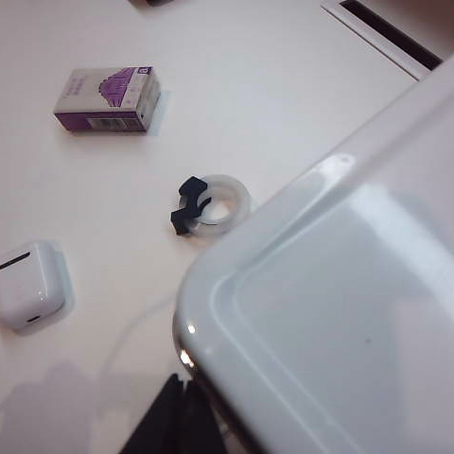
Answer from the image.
* **the white-and-purple box @ column 105, row 96 left/right of gripper:** left
* **the white earphone case @ column 27, row 285 lateral side relative to the gripper:** left
* **fingertip-to-small black clip @ column 187, row 206 distance:** 0.200 m
* **the white-and-purple box @ column 105, row 96 along-axis offset from the jaw tips:** 0.290 m
